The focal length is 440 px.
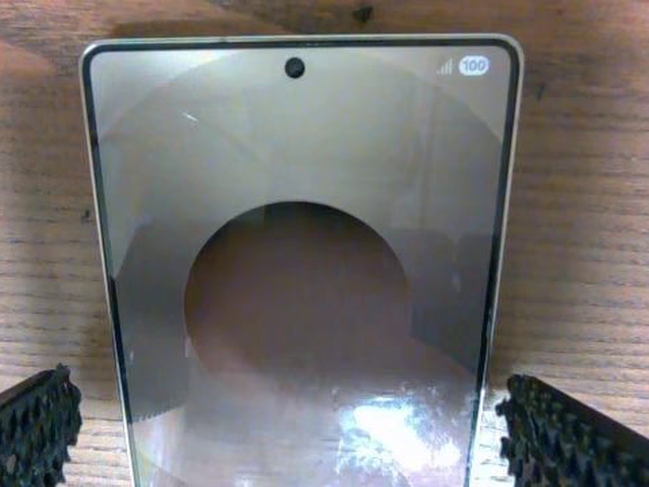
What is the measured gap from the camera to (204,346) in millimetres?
91

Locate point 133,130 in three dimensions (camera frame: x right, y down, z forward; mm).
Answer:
(-35, -21, 79)

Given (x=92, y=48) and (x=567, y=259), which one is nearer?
(x=92, y=48)

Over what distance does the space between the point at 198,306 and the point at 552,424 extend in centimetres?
7.1

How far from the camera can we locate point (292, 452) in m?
0.098

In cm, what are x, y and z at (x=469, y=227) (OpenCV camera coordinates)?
(2.7, -0.3, 8.5)

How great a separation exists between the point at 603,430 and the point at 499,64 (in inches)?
2.46

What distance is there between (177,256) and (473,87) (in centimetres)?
6.3

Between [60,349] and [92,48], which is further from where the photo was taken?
[60,349]

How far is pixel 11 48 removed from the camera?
0.082 metres

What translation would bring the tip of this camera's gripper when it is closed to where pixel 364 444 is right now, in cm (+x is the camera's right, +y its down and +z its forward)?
(1.5, 1.1, 0.3)

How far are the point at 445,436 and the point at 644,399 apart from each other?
4.9 centimetres

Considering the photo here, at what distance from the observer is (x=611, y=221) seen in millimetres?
95

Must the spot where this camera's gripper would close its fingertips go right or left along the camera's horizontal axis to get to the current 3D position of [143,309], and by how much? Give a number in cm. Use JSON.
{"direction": "left", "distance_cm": 3.0}

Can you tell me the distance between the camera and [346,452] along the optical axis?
0.322 feet

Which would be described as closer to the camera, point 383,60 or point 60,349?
point 383,60

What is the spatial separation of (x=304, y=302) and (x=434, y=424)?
0.040m

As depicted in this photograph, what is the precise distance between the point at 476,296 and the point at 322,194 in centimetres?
3.7

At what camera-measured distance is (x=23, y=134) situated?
86 mm

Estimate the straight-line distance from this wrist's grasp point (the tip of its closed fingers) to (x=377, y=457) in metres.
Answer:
0.023

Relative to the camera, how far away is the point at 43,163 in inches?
3.45

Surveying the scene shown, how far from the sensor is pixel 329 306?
89mm

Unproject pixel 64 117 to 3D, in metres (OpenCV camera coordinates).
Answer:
(-0.053, -0.026, 0.086)

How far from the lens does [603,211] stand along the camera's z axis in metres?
0.094
